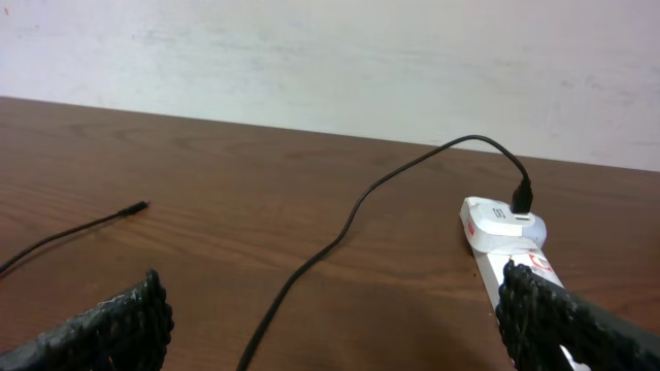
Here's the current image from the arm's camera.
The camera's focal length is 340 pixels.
So is point (341, 187) further from the camera than 90 cm, would you say? no
ok so point (355, 178) and point (295, 108), which one is further away from the camera in this shot point (295, 108)
point (121, 181) further from lens than point (462, 113) no
distance from camera to point (454, 115)? Roughly is fine. around 57 cm
what depth is point (114, 326) at
Roughly is fine. around 7 cm
In three-dimensional space, how far apart are point (114, 326) and point (454, 115)? Roughly is fine. around 58 cm
